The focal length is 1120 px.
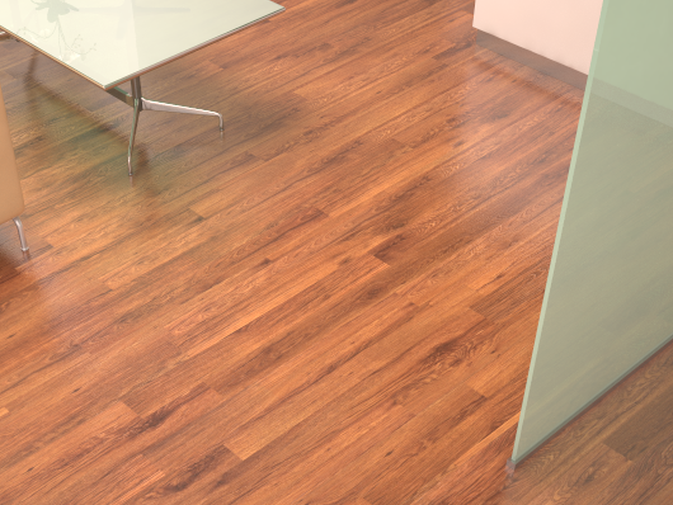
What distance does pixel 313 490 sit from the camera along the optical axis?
345 centimetres

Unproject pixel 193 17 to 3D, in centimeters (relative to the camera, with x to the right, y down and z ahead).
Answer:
(-59, -95, 479)

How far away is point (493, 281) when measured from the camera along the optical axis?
4.33 meters

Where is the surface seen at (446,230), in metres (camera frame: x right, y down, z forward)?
(0.44, -0.08, 4.59)

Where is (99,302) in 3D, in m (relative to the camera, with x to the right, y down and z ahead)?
(-0.89, 0.18, 4.18)

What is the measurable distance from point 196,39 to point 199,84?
894 millimetres

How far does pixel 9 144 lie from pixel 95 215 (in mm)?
568

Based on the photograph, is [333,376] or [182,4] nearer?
[333,376]

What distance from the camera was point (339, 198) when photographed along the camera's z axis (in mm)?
4761

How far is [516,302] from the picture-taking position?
4.23m

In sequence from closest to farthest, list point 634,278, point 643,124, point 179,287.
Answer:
point 643,124 → point 634,278 → point 179,287

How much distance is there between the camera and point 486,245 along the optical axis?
4.51 metres

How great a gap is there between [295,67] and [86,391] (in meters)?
2.39

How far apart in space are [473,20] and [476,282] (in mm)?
2176

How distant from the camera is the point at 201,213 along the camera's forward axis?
4656 millimetres

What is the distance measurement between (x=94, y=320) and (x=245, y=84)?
5.96 ft

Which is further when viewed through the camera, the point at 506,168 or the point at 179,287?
the point at 506,168

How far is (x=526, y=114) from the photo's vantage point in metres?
5.32

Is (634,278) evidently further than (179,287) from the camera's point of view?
No

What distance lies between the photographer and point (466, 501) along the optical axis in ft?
11.3

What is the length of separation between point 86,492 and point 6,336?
0.85 m

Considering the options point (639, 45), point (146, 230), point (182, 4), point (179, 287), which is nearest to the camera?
point (639, 45)

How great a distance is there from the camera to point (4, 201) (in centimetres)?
425
